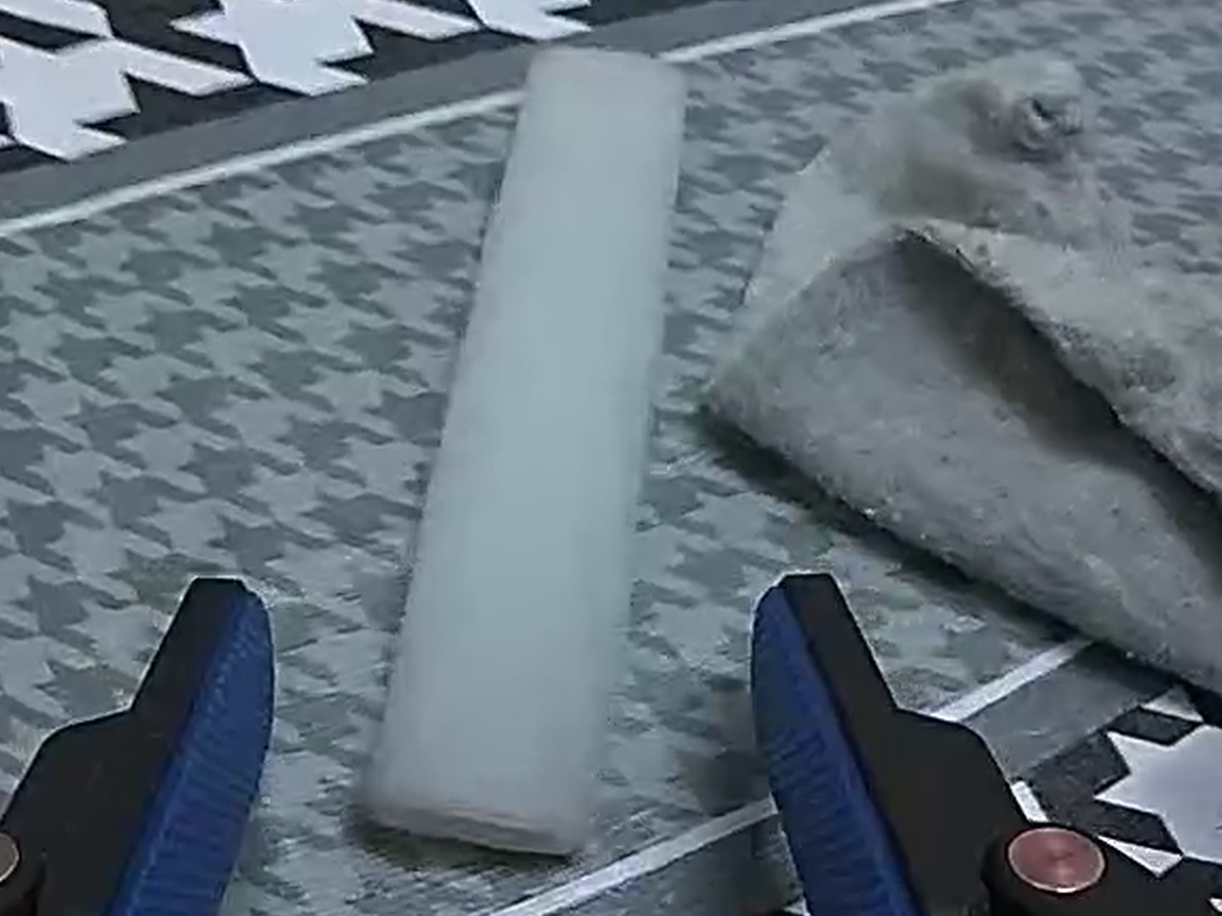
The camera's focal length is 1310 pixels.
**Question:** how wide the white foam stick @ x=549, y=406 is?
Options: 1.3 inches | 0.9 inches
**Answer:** 0.9 inches

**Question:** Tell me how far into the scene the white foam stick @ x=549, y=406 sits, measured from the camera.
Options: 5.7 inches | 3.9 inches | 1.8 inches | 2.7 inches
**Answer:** 5.7 inches

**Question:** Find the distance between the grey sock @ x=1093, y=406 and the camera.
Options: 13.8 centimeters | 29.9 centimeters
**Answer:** 13.8 centimeters

